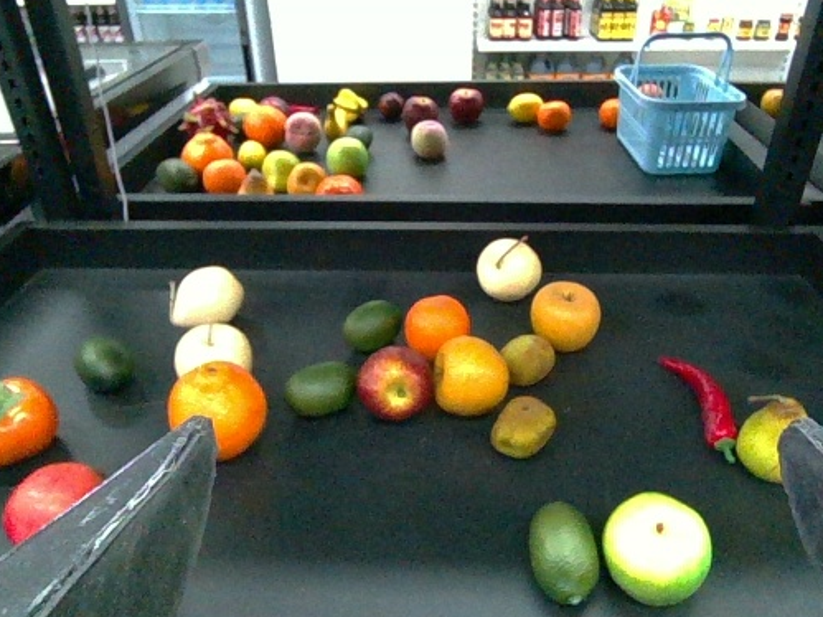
If a text caption were centered exactly between the small dull-yellow lumpy fruit near column 522, row 426 and the red apple, on which side of the caption would the small dull-yellow lumpy fruit near column 522, row 426 be: left or right?
=> right
If a sheet slid horizontally across the camera's lens and covered the red apple before the small dull-yellow lumpy fruit near column 522, row 426, which side did it come in from, right or left?
=> left
Starting a slow upward pan at the bottom of the picture, which would a viewer see before the other: the round orange near column 436, row 324 or the small dull-yellow lumpy fruit near column 522, row 426?
=> the small dull-yellow lumpy fruit
